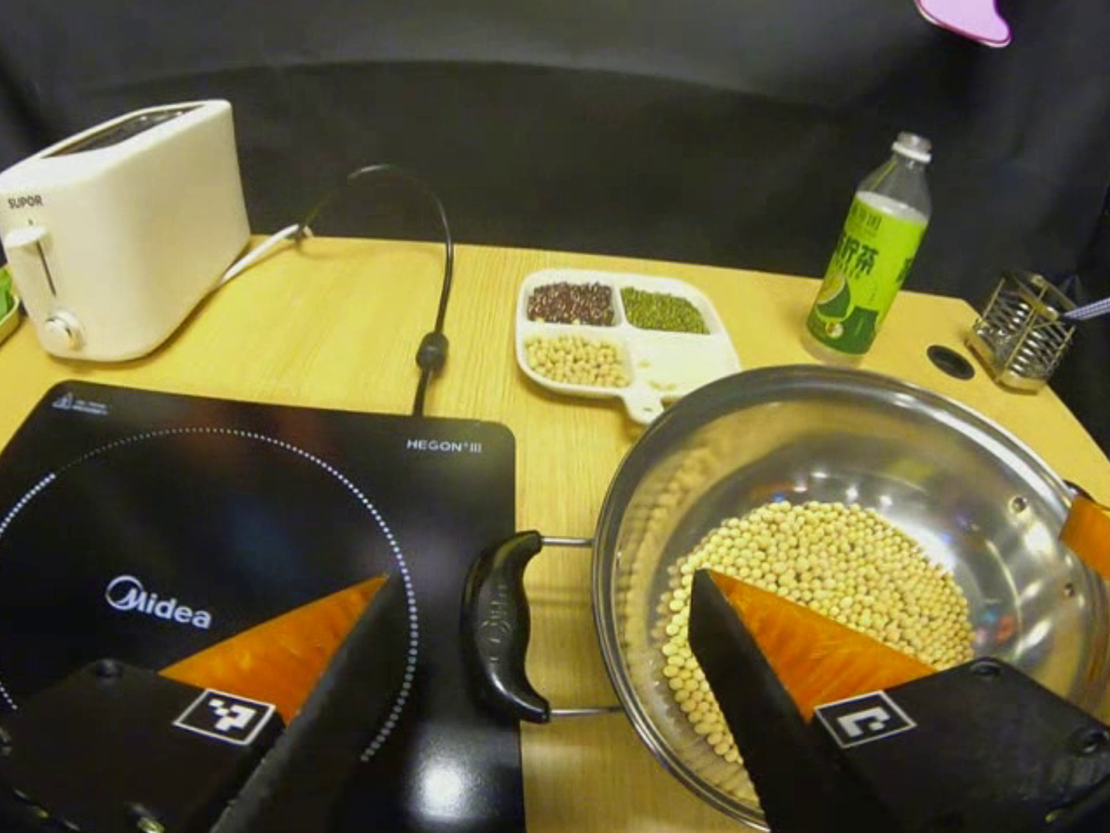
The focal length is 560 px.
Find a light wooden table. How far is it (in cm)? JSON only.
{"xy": [327, 325], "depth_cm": 36.7}
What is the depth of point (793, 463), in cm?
25.1
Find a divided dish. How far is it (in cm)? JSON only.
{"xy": [613, 330], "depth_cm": 36.8}
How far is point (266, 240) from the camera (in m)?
0.482
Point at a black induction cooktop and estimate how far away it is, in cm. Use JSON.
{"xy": [224, 550], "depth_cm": 16.4}
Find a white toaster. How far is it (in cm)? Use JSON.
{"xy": [128, 222], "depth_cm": 25.7}
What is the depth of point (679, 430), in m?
0.214
